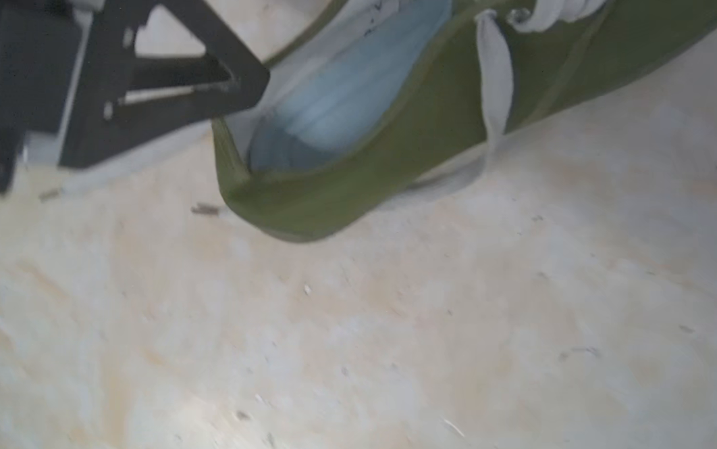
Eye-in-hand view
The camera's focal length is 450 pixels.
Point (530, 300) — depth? 0.234 meters.
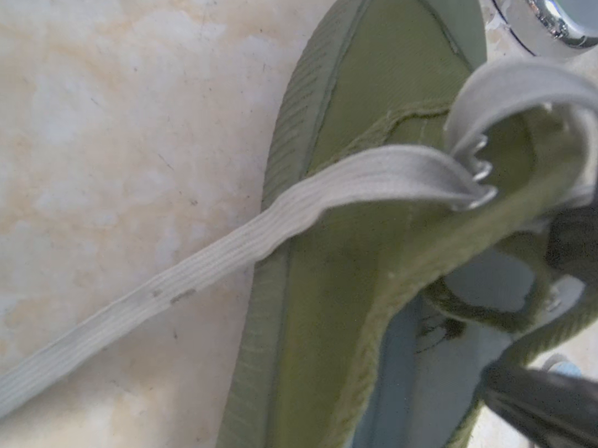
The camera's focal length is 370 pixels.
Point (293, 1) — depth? 0.181 meters.
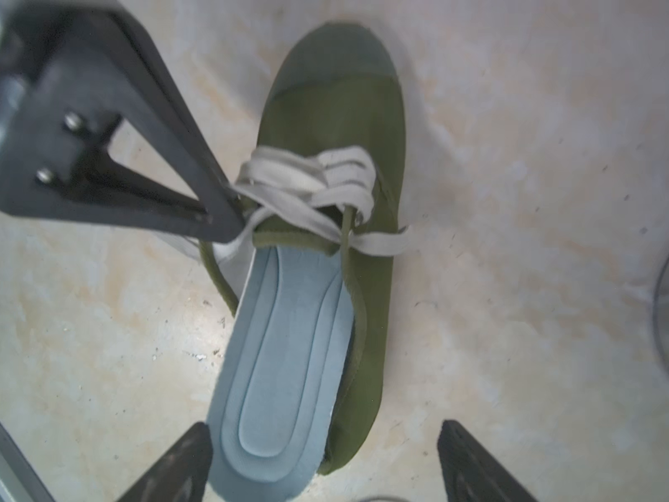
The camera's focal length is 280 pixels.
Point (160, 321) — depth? 0.233 meters.
